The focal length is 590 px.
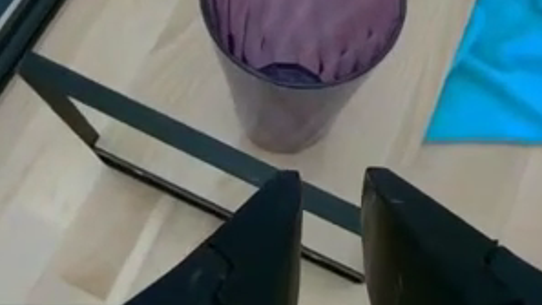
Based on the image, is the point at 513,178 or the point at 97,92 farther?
the point at 513,178

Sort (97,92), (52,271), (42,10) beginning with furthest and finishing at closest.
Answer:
(42,10), (52,271), (97,92)

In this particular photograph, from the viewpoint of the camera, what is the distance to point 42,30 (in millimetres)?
458

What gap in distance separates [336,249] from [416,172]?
0.10 m

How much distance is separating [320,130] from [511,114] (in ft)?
0.60

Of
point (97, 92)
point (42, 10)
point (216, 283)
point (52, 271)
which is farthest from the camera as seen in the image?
point (42, 10)

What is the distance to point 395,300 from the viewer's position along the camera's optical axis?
8.4 cm

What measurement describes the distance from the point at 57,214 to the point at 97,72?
11.0cm

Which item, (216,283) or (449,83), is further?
(449,83)

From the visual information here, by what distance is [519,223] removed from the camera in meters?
0.44

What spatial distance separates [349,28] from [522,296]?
0.846ft

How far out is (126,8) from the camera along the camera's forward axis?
1.531ft

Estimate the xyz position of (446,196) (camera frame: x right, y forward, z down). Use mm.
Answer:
(129, 439, 32)

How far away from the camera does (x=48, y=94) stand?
11.56 inches

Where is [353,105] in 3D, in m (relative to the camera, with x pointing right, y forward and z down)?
(0.057, 0.408, -0.033)

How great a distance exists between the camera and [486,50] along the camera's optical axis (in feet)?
1.46

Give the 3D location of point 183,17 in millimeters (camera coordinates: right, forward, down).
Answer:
(-63, 420, -98)

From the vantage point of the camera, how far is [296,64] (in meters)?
0.36

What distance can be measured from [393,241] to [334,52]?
10.33 inches

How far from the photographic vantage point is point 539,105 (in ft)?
1.44

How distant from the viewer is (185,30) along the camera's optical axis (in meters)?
0.42

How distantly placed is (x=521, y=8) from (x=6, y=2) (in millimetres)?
707
